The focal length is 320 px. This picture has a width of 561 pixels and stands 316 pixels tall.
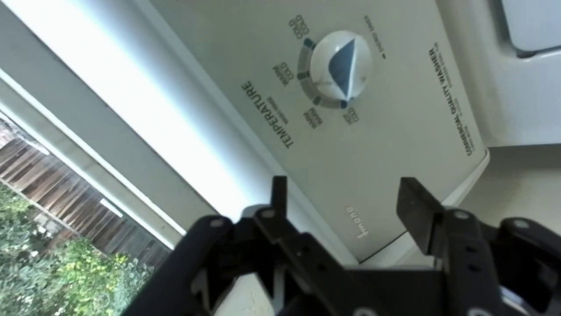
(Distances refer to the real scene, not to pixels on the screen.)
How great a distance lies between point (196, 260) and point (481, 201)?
33.5 cm

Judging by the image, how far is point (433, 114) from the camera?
23.5cm

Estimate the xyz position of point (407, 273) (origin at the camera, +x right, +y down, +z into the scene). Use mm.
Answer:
(36, 33, 94)

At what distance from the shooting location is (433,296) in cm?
8.5

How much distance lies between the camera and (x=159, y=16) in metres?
0.15

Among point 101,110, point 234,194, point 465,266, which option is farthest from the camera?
point 101,110

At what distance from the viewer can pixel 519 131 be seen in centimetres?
27.3

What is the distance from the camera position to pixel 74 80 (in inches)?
12.27

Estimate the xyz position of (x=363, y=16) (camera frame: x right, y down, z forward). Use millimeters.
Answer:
(47, -84, 190)

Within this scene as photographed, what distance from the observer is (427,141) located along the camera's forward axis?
240mm

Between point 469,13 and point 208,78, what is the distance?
0.19m

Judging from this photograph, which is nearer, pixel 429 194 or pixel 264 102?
pixel 429 194

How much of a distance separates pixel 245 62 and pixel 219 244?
0.11 m

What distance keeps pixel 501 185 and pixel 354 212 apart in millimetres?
197

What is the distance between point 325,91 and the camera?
19.4cm

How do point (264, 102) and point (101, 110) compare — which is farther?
point (101, 110)

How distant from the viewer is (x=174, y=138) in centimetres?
18.6

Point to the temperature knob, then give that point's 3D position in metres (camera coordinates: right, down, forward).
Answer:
(340,66), at (0.034, -0.054, 0.186)
